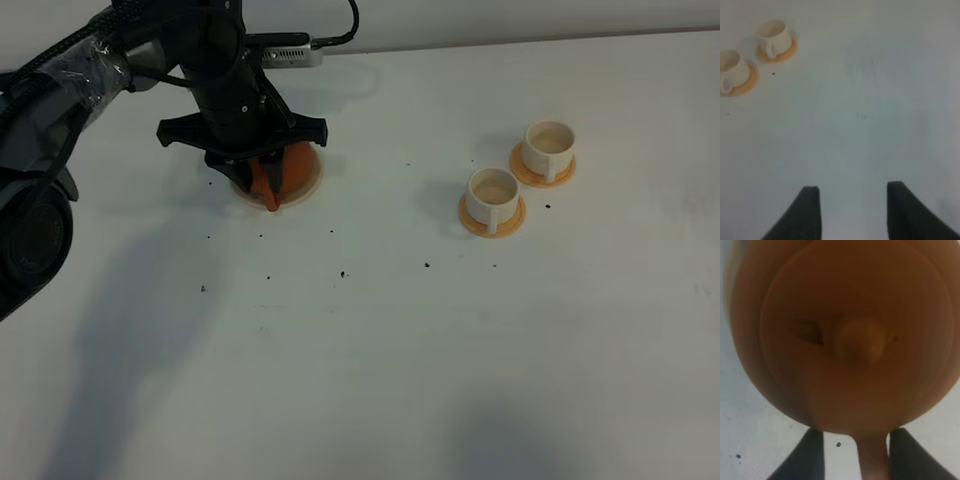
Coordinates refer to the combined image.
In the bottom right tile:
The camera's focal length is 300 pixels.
Of pixel (888, 471) and pixel (774, 431), which lies nearer to the camera? Answer: pixel (888, 471)
how far is pixel (892, 453) from pixel (758, 456) in real life
In cm, please. Just the number. Answer: 11.3
Estimate the extra distance from the camera to pixel (735, 426) compared with pixel (892, 453). In cm, please. Just the number. Answer: 7.8
Camera-to-pixel (759, 440) range? In cm, please. Just the number. Answer: 18.8
